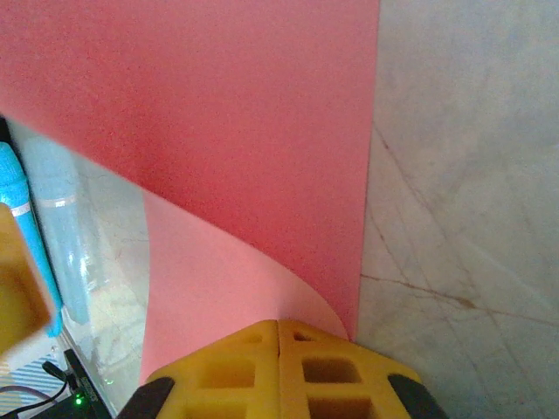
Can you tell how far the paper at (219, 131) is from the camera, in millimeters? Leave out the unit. 78
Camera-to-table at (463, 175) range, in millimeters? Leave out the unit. 45
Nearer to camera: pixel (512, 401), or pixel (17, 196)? pixel (512, 401)
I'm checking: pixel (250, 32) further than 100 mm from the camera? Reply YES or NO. NO
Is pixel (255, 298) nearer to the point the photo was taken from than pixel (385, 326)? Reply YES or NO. NO
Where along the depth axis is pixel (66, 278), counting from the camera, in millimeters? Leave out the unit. 315
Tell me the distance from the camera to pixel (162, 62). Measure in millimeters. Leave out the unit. 86
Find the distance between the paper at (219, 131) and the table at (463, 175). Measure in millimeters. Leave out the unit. 52
